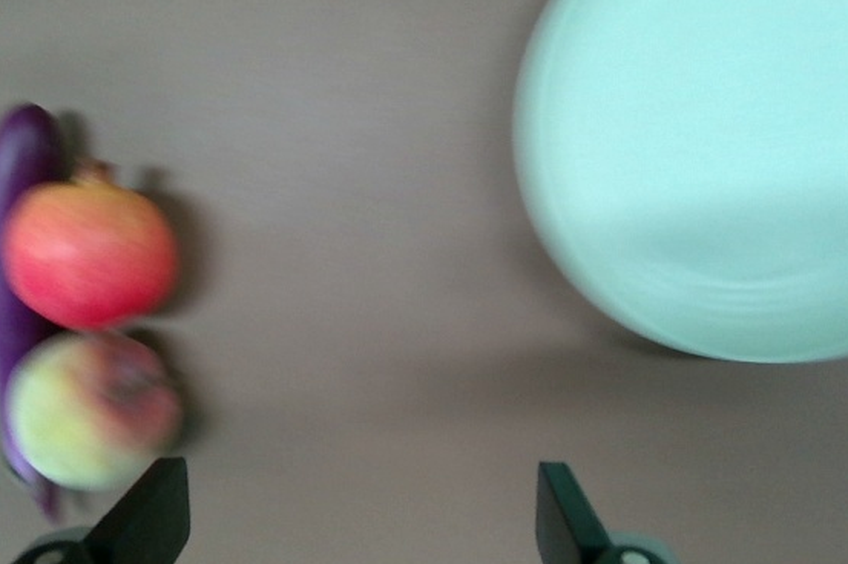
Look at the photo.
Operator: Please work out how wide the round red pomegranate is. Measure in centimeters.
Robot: roughly 8.5 cm
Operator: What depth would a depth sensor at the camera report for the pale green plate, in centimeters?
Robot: roughly 28.8 cm
